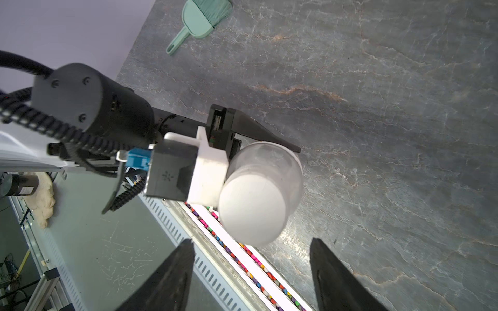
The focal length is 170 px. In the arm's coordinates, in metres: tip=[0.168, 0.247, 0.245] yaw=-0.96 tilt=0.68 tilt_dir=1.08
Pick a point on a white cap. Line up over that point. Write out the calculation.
White cap: at (251, 207)
Going straight down, the gripper lands at: (251, 250)
Gap right in the picture ≈ 0.002 m
Gap up in the picture ≈ 0.022 m
Picture right, in the arm's axes = (cos(yaw), sin(yaw)) = (cos(-0.96), sin(-0.96)) = (0.574, -0.819)
Picture up, in the arm's axes = (-sin(yaw), cos(yaw)) = (0.819, 0.574)
Move = gap right × picture right + gap up × picture up = 0.002 × (0.574, -0.819) + 0.022 × (0.819, 0.574) = (0.019, 0.011) m
Target = tip + move = (0.168, 0.247) + (0.019, 0.011) = (0.187, 0.258) m
Distance to move = √(0.019² + 0.011²) = 0.022 m
Lined up already (within 0.02 m)? 0.022 ≥ 0.02, so no
